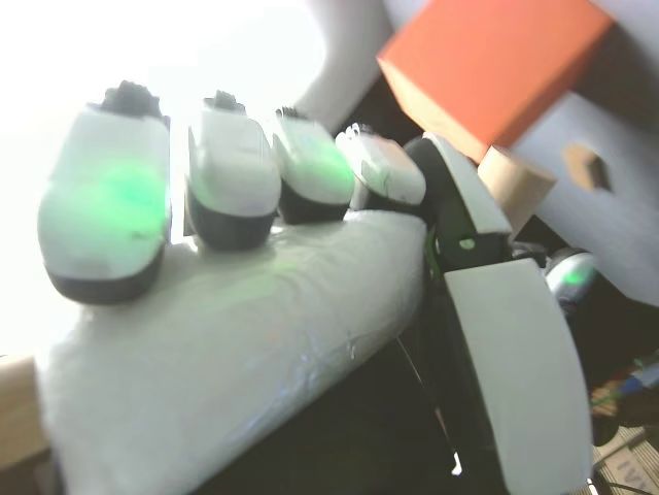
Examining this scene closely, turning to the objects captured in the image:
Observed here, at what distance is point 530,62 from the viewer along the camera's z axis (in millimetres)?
182

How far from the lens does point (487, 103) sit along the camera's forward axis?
19.1 cm

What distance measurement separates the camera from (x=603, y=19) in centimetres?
16.9

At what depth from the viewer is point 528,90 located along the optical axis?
7.23 inches

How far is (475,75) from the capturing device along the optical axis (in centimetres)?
19.2

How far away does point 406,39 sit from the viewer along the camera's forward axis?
20.4cm

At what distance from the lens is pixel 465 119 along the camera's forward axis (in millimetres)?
195
